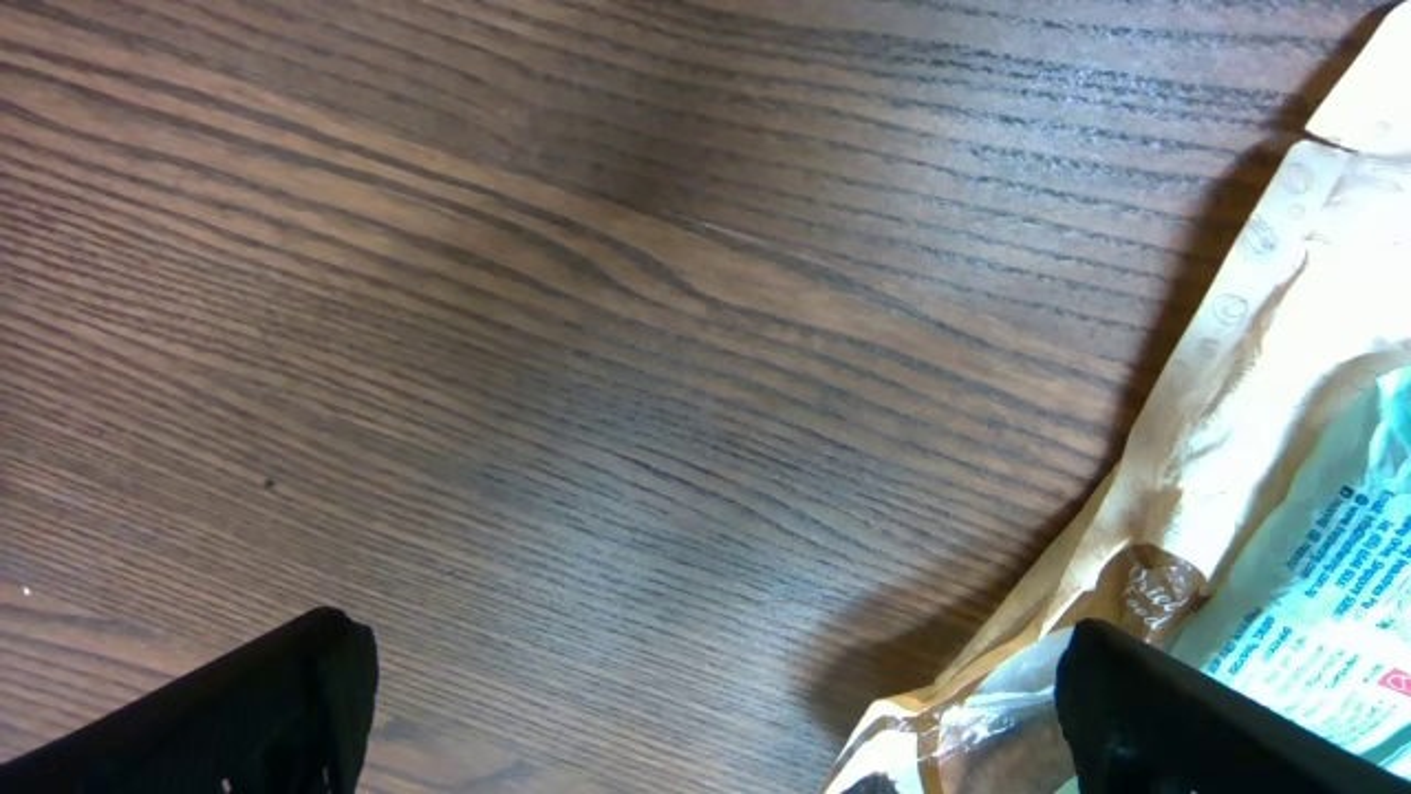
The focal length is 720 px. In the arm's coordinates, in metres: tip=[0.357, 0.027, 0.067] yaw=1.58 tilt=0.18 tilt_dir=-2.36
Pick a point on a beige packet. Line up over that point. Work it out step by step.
Beige packet: at (1301, 327)
Where the gripper would land: (746, 444)
Error right in the image ≈ 0.100 m
Error up in the image ≈ 0.035 m
Image right, in the arm's axes = (cos(yaw), sin(yaw)) = (cos(1.58), sin(1.58)) = (-0.009, 1.000)
Image up, in the arm's axes = (-sin(yaw), cos(yaw)) = (-1.000, -0.009)
Move = error right · image right + error up · image up = 0.100 · (-0.009, 1.000) + 0.035 · (-1.000, -0.009) = (-0.036, 0.100) m
New position = tip + move = (0.357, 0.027) + (-0.036, 0.100) = (0.321, 0.127) m
Length of the move = √((-0.036)² + 0.100²) = 0.106 m
Lined up to begin with (within 0.02 m)? 0.106 ≥ 0.02, so no
